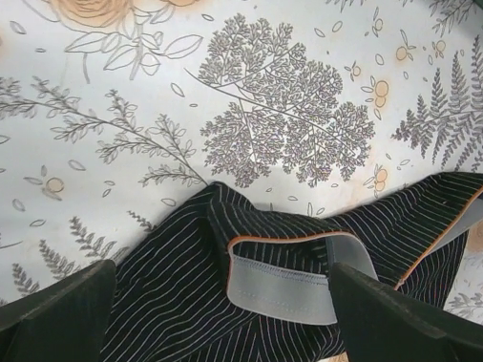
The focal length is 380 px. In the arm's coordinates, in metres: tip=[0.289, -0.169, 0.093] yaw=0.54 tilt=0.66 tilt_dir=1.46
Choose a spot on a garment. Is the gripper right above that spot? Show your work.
Garment: pixel (178, 343)
Spot straight below the gripper: (175, 222)
Gap right in the image ≈ -0.005 m
Gap up in the image ≈ -0.066 m
Image right, in the arm's axes = (cos(yaw), sin(yaw)) = (cos(0.54), sin(0.54)) = (0.858, 0.514)
Image up, in the arm's axes = (-sin(yaw), cos(yaw)) = (-0.514, 0.858)
Move = gap right · image right + gap up · image up = -0.005 · (0.858, 0.514) + (-0.066) · (-0.514, 0.858) = (0.030, -0.059) m
Target = tip + move = (0.289, -0.169) + (0.030, -0.059) = (0.319, -0.228) m
Length of the move = √(0.030² + (-0.059)²) = 0.066 m
Lined up (within 0.02 m)? 0.066 ≥ 0.02, so no
